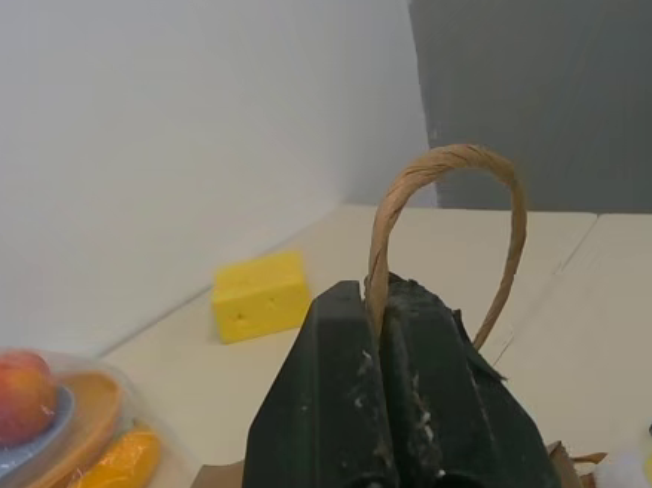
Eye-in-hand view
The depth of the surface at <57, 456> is 410 millimeters.
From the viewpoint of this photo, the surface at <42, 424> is 437 millimeters away.
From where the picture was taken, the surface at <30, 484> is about 368 millimeters away.
